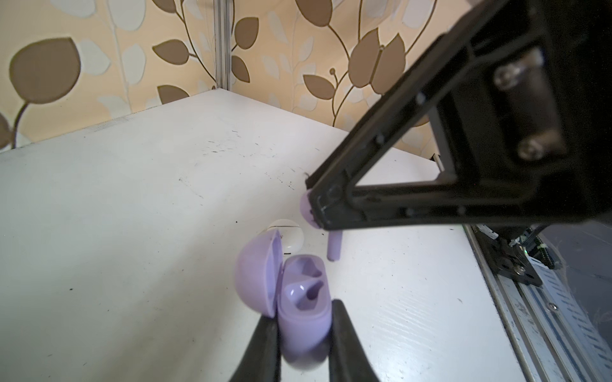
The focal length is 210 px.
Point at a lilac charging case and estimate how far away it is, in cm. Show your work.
Location: (290, 289)
Edge pixels: (251, 240), (326, 338)
Apparent size = sqrt((326 - 251)**2 + (338 - 240)**2) = 123 px
True size ~ 4.7 cm
Distance = focal length * true size / apparent size = 210 * 4.7 / 123 = 8.0 cm
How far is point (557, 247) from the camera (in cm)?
39.1
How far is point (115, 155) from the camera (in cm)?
34.7
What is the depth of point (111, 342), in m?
0.17
